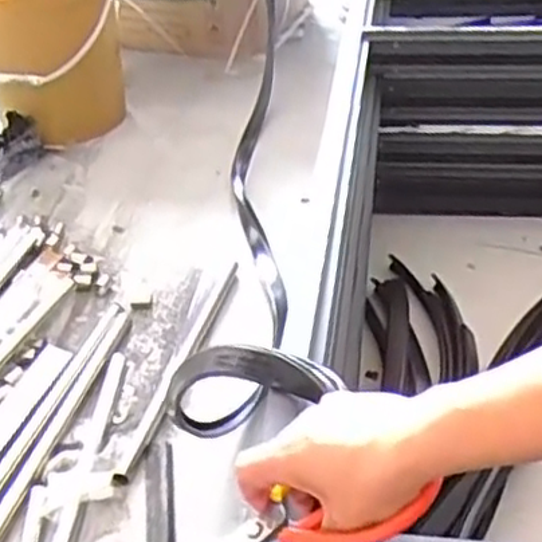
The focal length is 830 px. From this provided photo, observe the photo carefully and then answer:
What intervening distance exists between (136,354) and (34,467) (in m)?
0.24

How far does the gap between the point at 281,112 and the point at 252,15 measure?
31.7 centimetres

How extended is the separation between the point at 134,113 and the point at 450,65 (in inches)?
30.69

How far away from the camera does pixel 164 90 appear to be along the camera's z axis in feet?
6.35

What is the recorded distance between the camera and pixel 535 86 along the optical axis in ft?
4.35

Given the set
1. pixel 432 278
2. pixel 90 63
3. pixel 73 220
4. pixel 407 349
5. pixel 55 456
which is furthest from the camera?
pixel 90 63

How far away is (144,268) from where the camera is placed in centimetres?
134.1

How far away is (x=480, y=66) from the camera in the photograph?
1323 mm

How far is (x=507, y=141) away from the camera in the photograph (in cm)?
137.0

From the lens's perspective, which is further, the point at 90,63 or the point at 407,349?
the point at 90,63

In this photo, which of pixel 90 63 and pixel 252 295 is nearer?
pixel 252 295

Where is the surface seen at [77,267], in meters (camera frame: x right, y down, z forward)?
(-0.308, -0.005, 1.327)

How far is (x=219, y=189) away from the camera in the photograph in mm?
1544

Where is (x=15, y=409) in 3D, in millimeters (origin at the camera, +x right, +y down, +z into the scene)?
(-333, 181, 1092)

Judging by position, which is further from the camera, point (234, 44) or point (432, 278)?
point (234, 44)

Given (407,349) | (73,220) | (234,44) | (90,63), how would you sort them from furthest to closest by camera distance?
(234,44), (90,63), (73,220), (407,349)

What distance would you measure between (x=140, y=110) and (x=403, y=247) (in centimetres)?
77.5

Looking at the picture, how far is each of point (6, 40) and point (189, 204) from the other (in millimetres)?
460

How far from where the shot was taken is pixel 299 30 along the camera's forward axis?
2.18 metres

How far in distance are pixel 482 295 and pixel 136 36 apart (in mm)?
1169

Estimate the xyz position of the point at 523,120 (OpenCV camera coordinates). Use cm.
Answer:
(41.6, -24.8, 136.3)

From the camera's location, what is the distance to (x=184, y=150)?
1740 mm

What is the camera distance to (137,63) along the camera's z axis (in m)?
2.00
